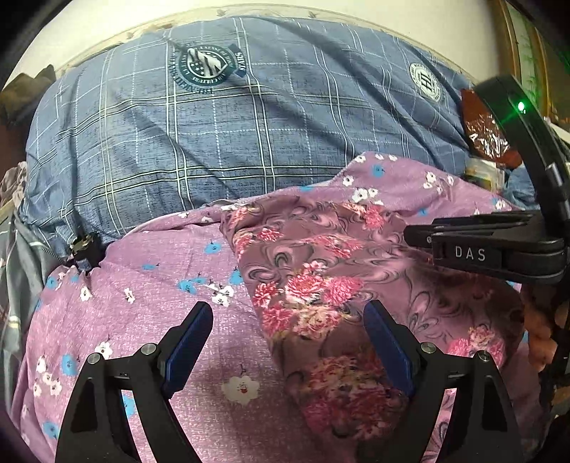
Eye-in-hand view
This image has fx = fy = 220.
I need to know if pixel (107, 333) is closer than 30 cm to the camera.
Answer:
yes
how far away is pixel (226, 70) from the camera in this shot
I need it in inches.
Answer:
about 9 in
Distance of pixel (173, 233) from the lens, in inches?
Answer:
about 9 in
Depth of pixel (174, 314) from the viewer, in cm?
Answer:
about 15 cm
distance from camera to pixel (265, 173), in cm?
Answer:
about 27 cm
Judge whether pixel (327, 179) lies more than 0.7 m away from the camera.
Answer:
no
